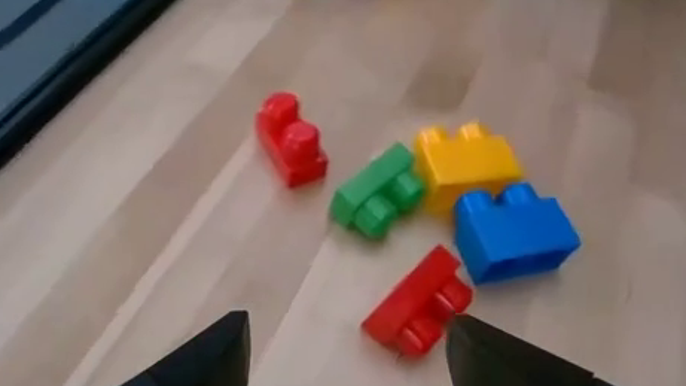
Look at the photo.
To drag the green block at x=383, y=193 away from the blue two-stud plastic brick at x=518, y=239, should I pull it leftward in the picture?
yes
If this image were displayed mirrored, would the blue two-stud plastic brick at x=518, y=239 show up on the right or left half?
left
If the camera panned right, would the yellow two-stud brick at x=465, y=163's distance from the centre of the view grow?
no
